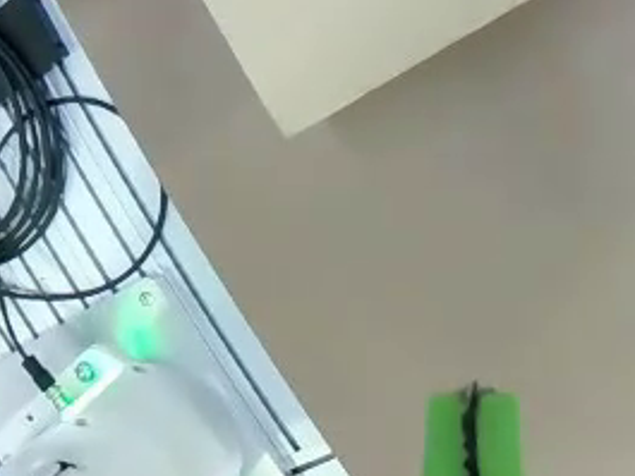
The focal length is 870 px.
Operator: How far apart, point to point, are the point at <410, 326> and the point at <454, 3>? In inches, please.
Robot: Roughly 8.2in.
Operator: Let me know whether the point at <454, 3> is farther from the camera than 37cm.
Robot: no
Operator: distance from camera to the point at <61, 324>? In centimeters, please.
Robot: Approximately 66.9cm.
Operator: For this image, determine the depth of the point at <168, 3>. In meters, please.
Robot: It's 0.432m away.
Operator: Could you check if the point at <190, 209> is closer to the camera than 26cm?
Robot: no
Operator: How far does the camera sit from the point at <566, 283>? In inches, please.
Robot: The depth is 16.9in.
